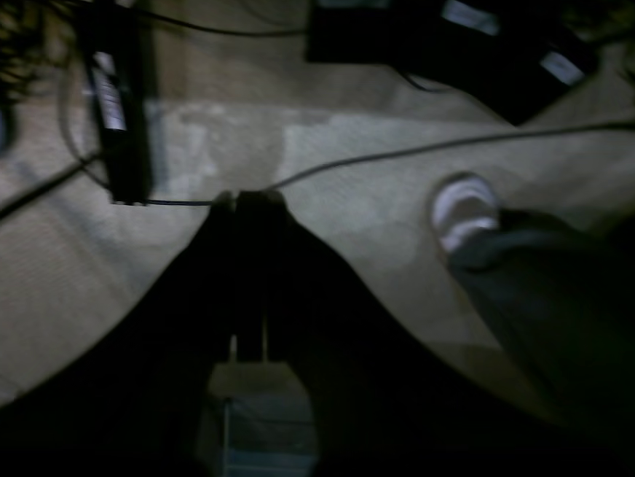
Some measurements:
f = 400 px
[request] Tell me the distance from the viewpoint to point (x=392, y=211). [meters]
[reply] Around 0.645 m
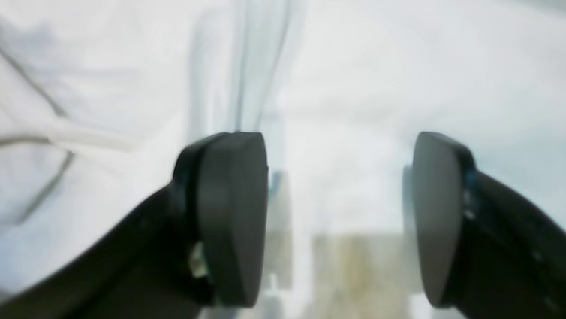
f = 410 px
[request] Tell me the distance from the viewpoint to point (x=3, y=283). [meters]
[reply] Around 0.228 m
